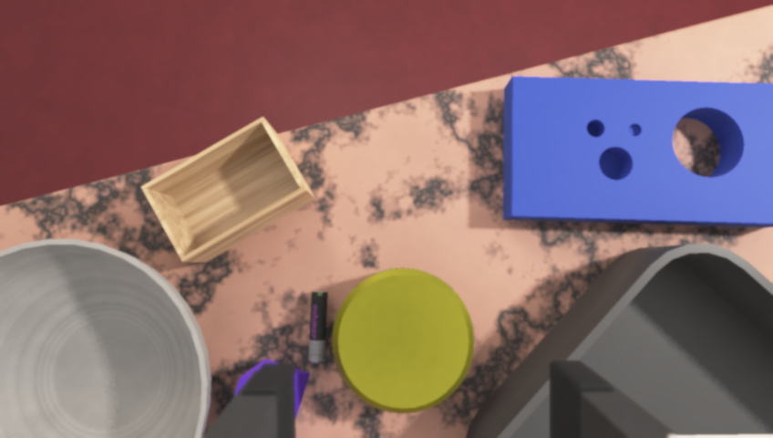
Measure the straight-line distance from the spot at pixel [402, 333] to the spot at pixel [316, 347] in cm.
6.0 cm.
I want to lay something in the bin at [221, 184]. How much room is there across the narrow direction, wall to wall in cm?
4.7 cm.
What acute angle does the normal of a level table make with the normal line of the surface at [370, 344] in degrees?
0°.
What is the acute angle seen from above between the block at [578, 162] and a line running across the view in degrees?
2°.
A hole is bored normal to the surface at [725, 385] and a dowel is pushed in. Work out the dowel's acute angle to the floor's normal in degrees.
0°.
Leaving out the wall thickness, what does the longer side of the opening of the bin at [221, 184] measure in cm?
7.9 cm.
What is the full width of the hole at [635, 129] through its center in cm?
0.8 cm.
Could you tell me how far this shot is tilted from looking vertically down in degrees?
6°.
